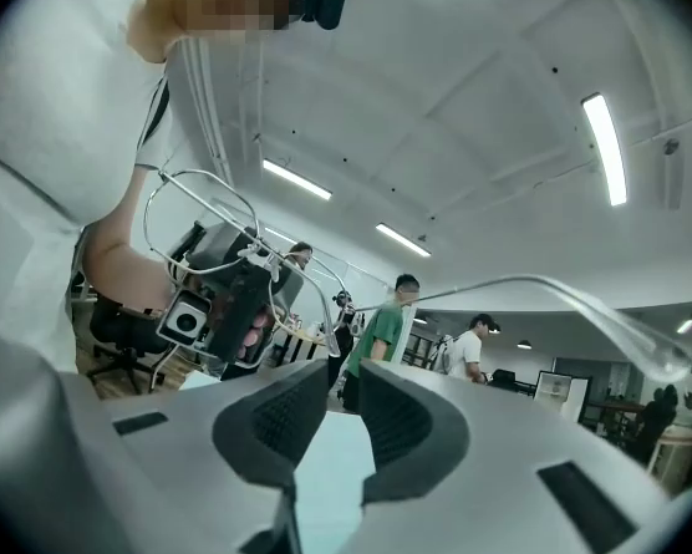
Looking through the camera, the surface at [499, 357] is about 3.50 meters away.
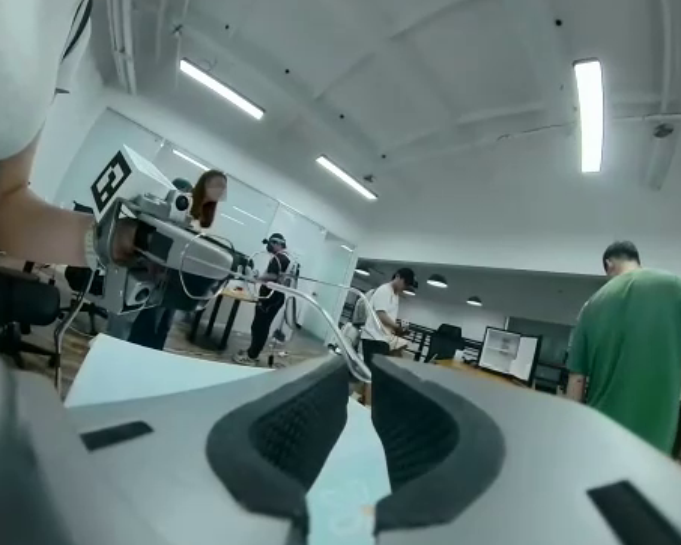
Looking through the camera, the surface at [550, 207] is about 2.43 meters away.
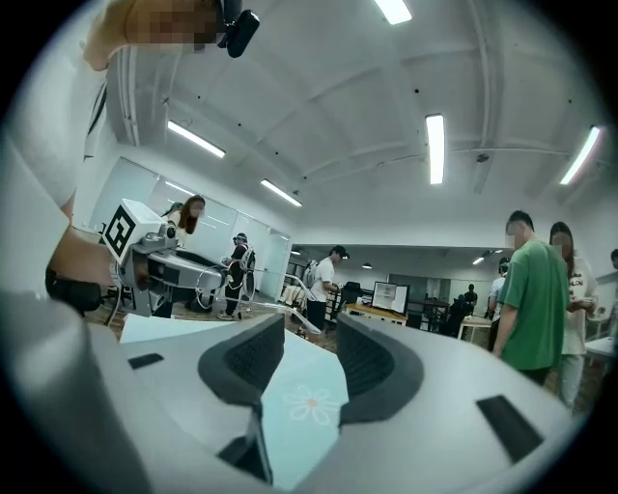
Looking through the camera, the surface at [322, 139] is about 2.48 meters away.
